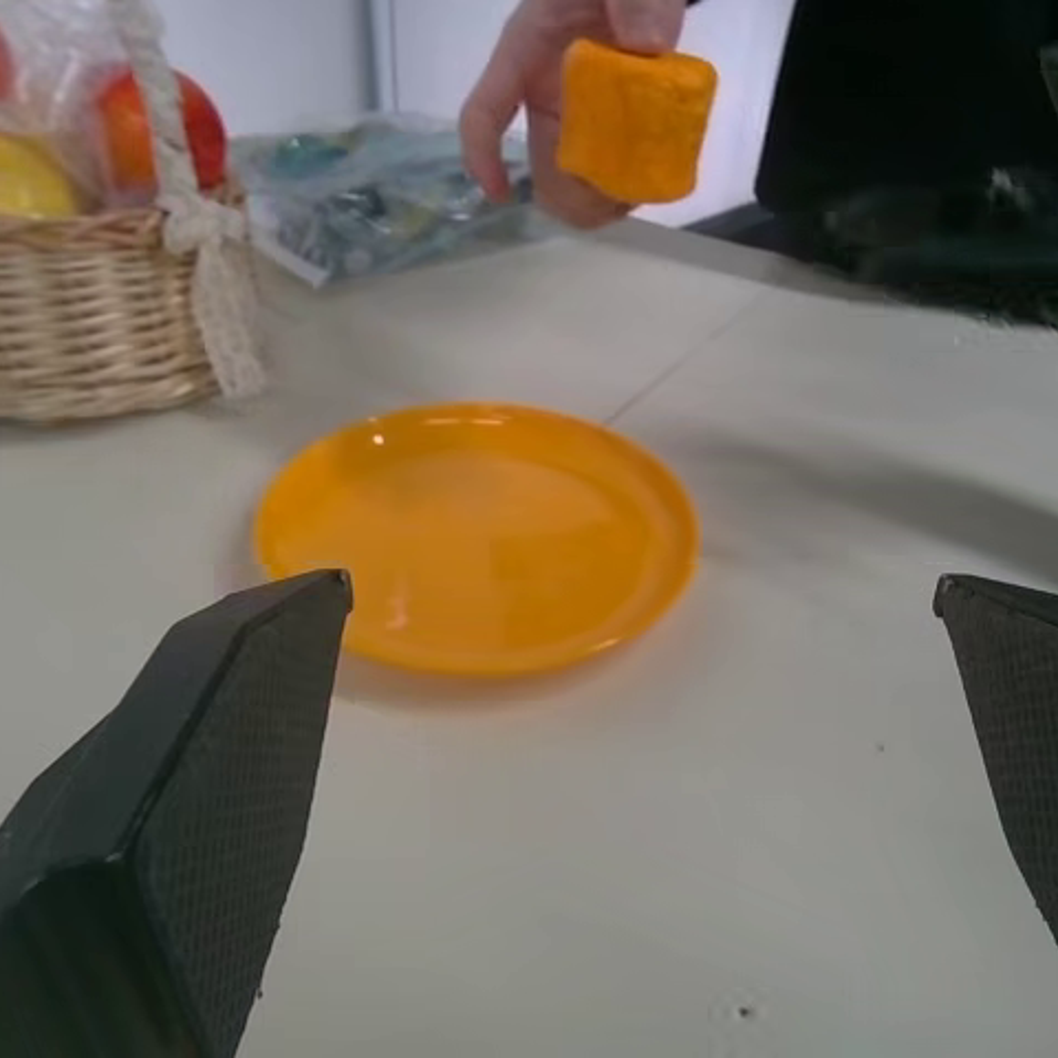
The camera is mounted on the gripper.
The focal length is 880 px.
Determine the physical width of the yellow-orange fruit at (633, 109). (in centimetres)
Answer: 5.5 centimetres
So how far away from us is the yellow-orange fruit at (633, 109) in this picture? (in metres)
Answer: 0.327 metres
